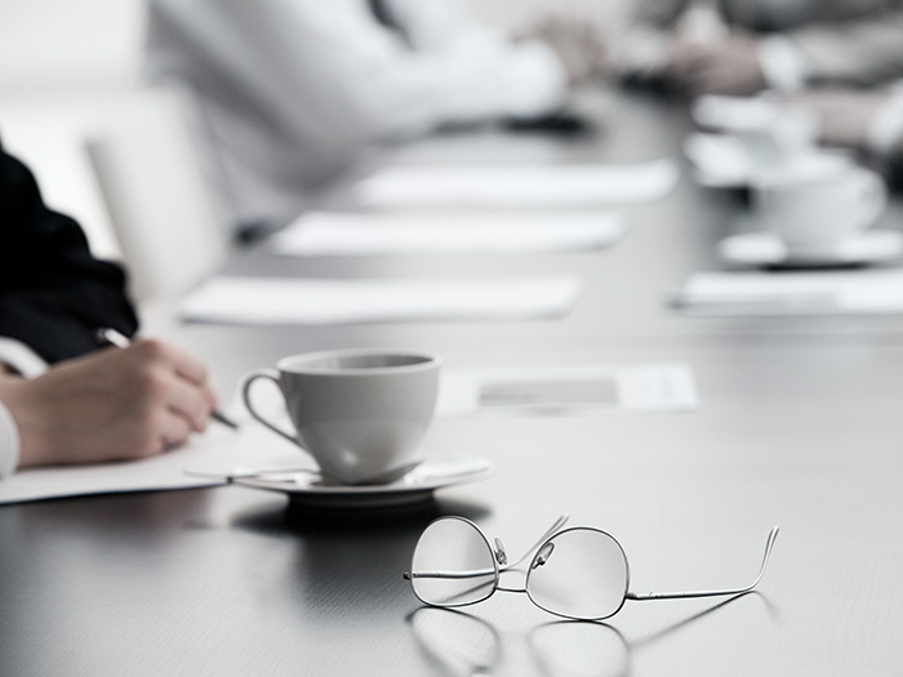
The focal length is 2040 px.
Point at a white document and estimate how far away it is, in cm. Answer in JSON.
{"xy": [378, 299], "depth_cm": 169.8}
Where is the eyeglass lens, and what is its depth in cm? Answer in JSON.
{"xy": [579, 575], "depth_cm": 91.1}
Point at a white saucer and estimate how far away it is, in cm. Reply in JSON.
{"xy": [373, 494], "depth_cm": 106.7}
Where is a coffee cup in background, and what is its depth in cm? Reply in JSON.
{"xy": [355, 410], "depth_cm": 106.1}
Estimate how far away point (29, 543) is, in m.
1.04
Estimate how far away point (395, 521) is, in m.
1.05
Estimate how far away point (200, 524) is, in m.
1.06
